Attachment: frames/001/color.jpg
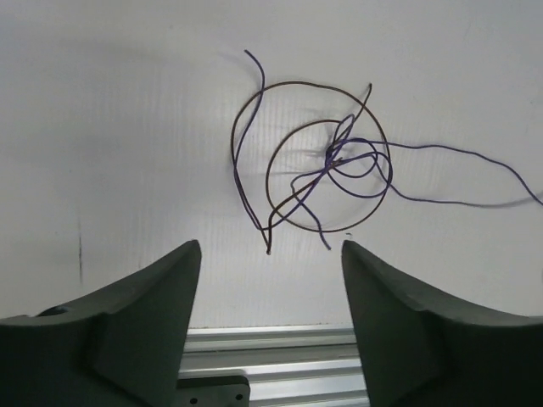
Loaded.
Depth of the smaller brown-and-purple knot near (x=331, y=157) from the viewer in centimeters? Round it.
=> 27
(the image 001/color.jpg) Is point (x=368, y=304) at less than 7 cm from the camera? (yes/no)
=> no
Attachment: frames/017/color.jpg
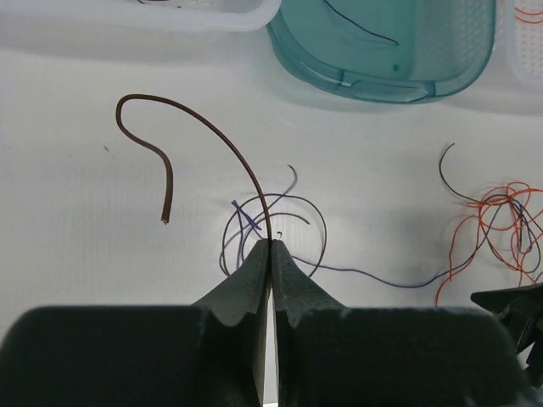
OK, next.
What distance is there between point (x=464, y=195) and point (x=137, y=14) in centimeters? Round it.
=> 42
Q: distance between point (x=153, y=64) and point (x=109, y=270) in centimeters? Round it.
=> 21
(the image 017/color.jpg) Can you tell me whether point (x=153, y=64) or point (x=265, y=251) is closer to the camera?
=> point (x=265, y=251)
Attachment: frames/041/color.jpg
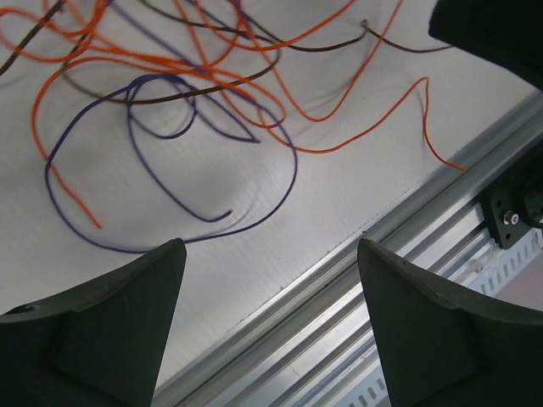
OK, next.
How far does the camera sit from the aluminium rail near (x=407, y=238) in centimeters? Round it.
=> 28
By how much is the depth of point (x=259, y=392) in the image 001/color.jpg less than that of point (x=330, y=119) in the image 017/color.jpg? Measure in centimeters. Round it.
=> 7
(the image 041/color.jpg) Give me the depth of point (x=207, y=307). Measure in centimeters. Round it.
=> 23
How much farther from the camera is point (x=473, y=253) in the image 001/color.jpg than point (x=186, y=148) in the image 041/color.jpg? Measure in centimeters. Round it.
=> 13
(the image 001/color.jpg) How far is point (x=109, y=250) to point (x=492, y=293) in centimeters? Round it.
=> 38
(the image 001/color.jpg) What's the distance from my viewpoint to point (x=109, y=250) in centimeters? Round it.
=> 25
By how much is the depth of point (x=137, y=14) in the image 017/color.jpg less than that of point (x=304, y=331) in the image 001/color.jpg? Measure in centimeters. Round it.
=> 7
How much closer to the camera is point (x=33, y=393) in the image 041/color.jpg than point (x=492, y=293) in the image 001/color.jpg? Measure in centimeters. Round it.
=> 28
